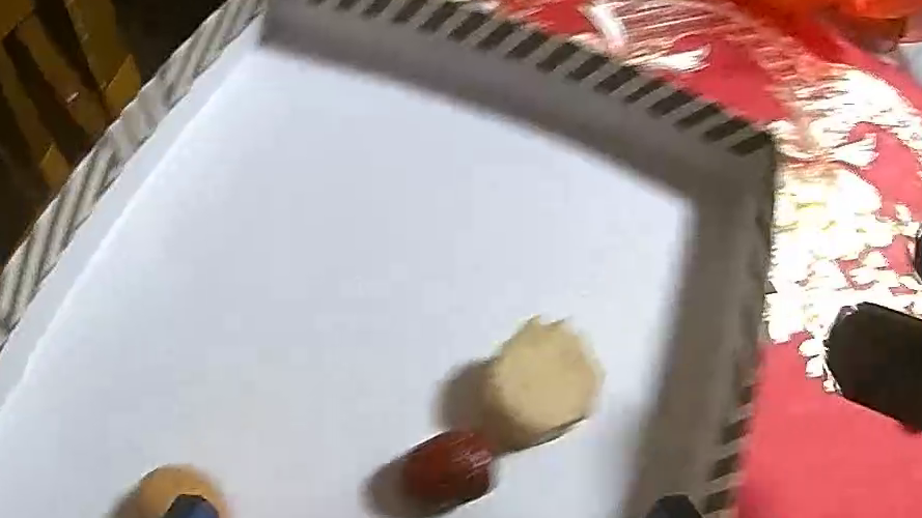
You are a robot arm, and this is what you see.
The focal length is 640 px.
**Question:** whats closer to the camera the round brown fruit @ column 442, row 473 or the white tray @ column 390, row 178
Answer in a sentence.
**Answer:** Comparing how far the round brown fruit @ column 442, row 473 and the white tray @ column 390, row 178 are from the camera, the nearer is the round brown fruit.

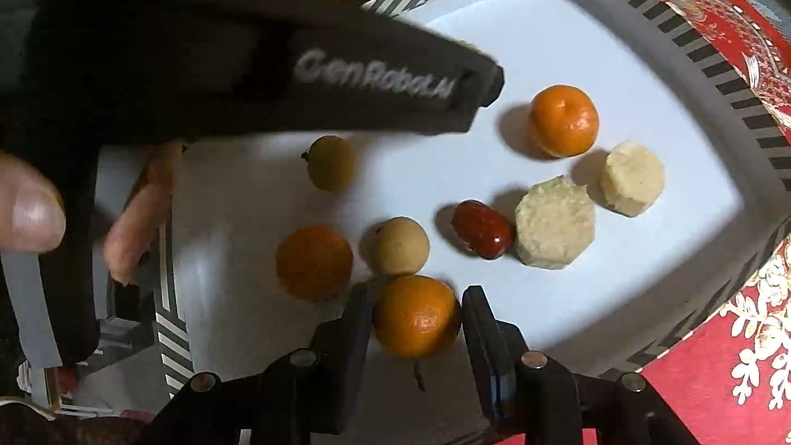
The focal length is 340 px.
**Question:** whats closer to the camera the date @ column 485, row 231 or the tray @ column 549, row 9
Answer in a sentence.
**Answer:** Comparing how far the date @ column 485, row 231 and the tray @ column 549, row 9 are from the camera, the nearer is the date.

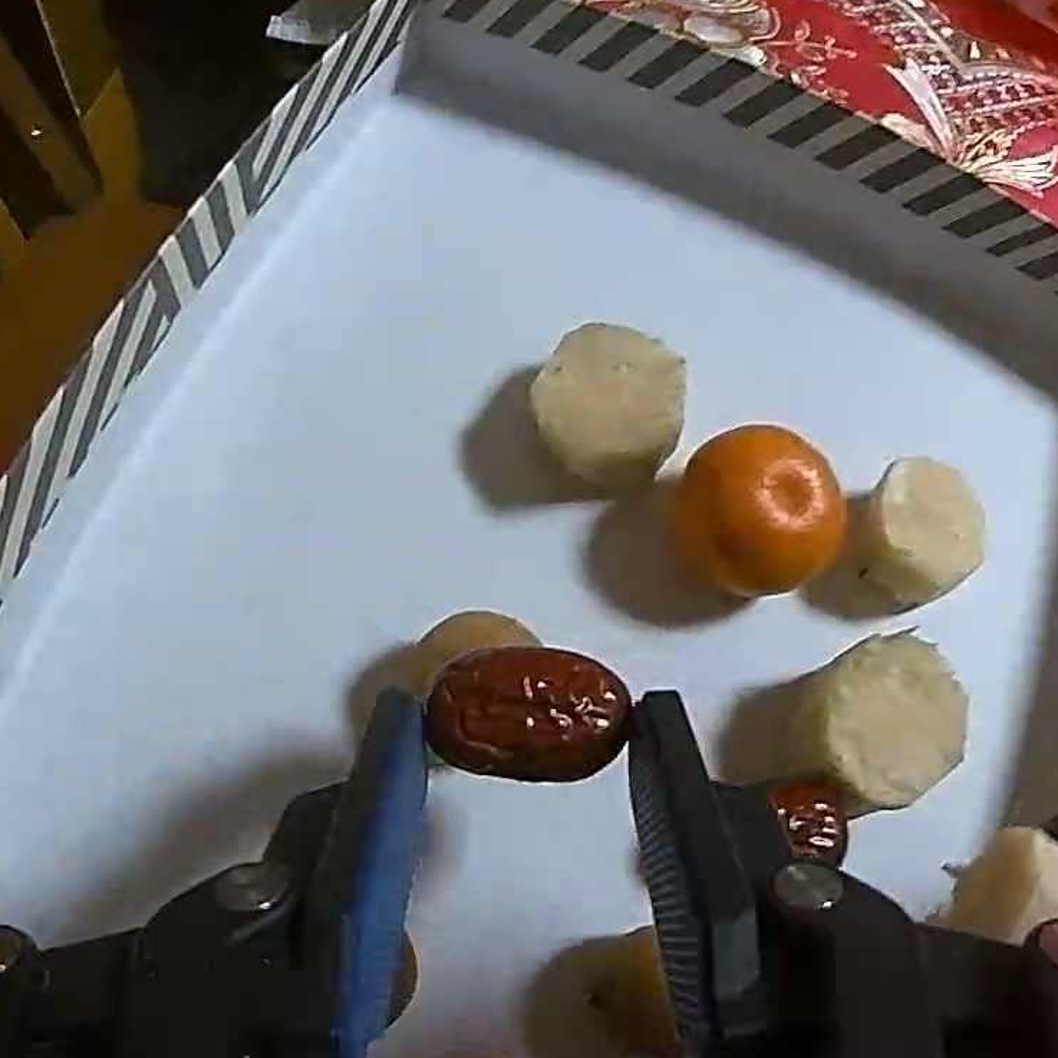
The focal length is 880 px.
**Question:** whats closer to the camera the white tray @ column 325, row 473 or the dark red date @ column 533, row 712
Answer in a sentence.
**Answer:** Comparing how far the white tray @ column 325, row 473 and the dark red date @ column 533, row 712 are from the camera, the nearer is the dark red date.

